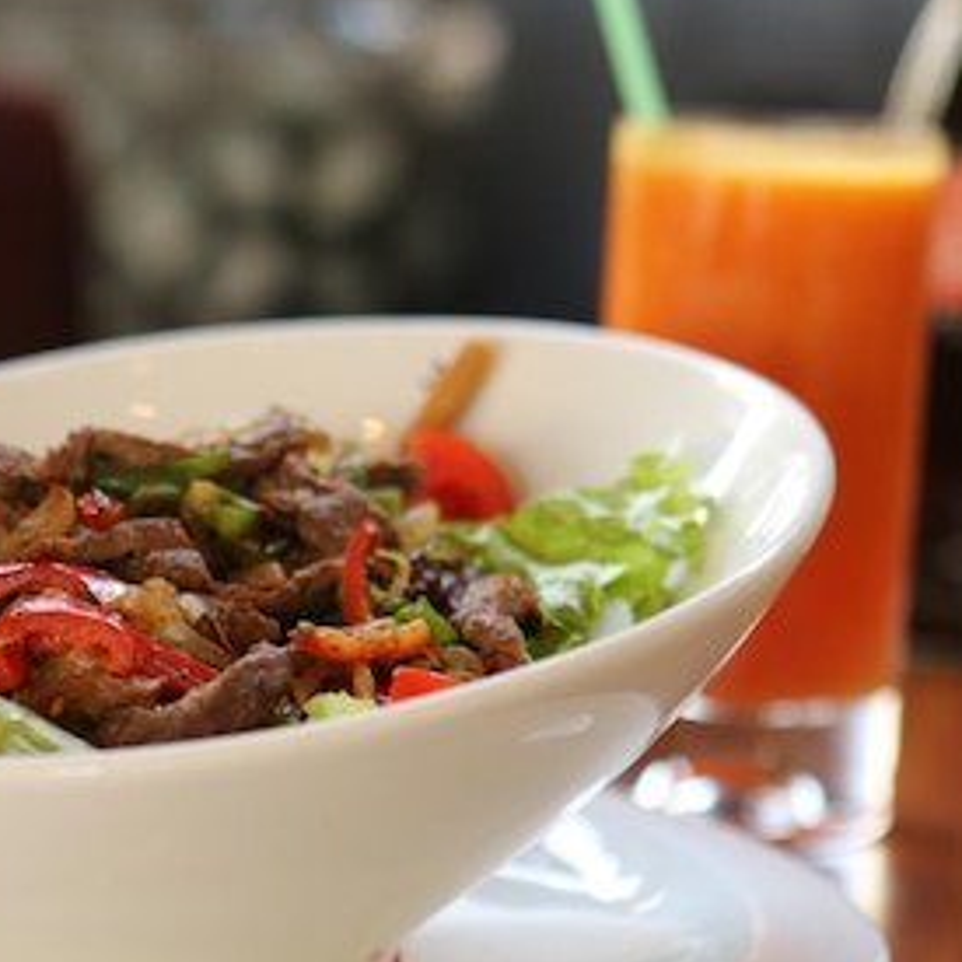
[INFO] the glass of orange juice seen at (855, 362) breadth: 0.07 meters.
[INFO] sensor-to-glass of orange juice seen at (855, 362) distance: 0.85 meters.
[INFO] max dimension of the glass of orange juice seen at (855, 362): 0.15 meters.
